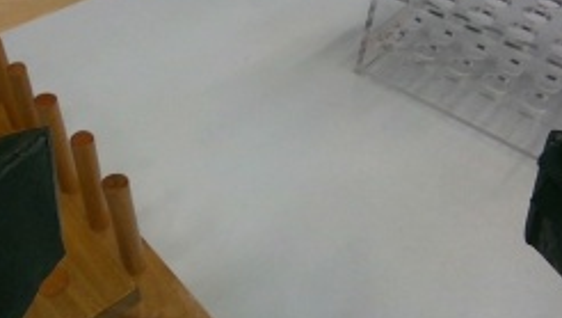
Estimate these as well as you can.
[request] At what distance from the camera does the point at [316, 115] appear (cm)? Return JSON.
[reply] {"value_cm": 32.9}
[request] Between the point at [106, 49] and the point at [517, 99], how far is it (cm)? Return JSON.
[reply] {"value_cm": 27.9}
[request] how far the point at [161, 200] from the point at [252, 26]
Give it in cm. Return JSON.
[reply] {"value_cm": 18.2}
[request] What depth does the camera see the point at [252, 26] at (cm)? Return JSON.
[reply] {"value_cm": 39.2}
[request] What's the length of the vector from the point at [490, 3] to the point at [478, 232] (cm)? Return JSON.
[reply] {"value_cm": 14.1}
[request] Would you say the point at [490, 3] sits under 15cm away from the camera? Return JSON.
[reply] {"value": false}
